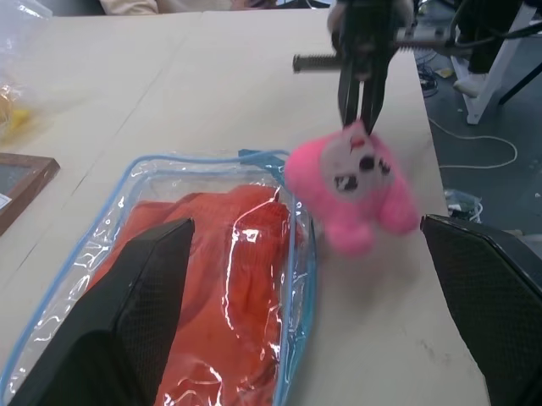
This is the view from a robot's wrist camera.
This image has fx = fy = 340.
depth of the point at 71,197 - 379 millimeters.
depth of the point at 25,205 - 375 millimeters.
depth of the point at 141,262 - 68 millimeters.
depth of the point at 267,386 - 214 millimeters.
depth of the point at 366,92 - 257 millimeters.
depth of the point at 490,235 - 74 millimeters.
